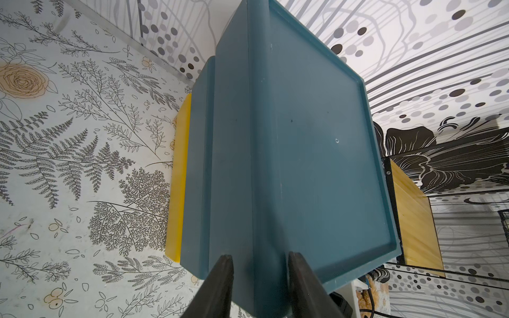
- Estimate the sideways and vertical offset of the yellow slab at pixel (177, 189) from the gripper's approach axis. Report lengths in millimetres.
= left 103; down 49
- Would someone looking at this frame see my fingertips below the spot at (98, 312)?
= no
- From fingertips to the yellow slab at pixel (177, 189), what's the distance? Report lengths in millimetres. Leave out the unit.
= 172
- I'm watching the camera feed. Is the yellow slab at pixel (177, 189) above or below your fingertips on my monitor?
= above
